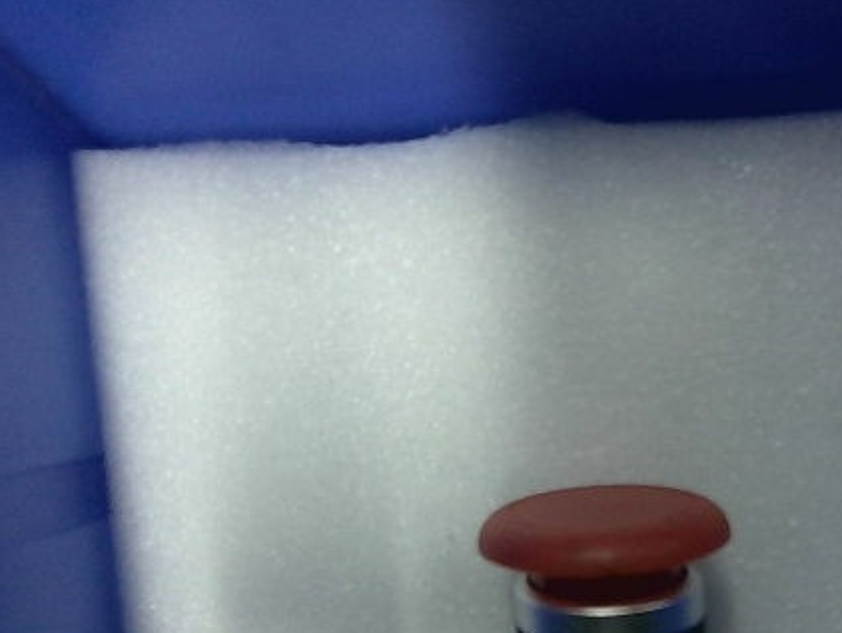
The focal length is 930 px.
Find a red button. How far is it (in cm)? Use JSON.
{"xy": [601, 530], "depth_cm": 13.2}
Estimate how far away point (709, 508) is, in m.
0.142
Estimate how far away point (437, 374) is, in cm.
16.2
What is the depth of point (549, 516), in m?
0.141
